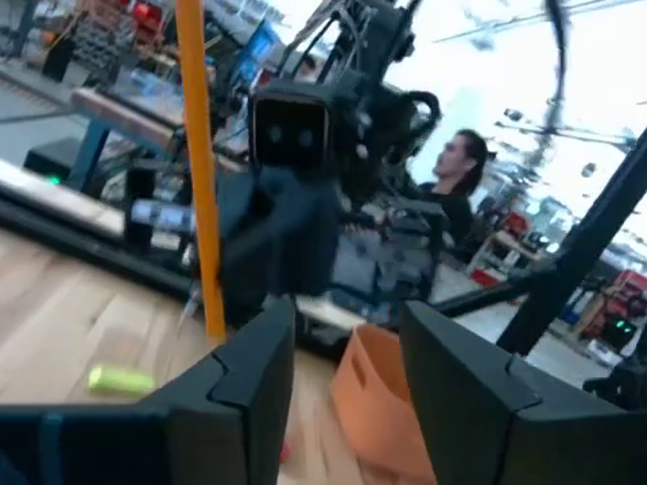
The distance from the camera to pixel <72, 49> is 4.47m.
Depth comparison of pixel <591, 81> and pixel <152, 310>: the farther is pixel <591, 81>.
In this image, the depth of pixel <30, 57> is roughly 4.43m.
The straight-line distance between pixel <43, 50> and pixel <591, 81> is 5.38m.
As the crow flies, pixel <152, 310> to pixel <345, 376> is 0.21m.
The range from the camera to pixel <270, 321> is 0.09m.
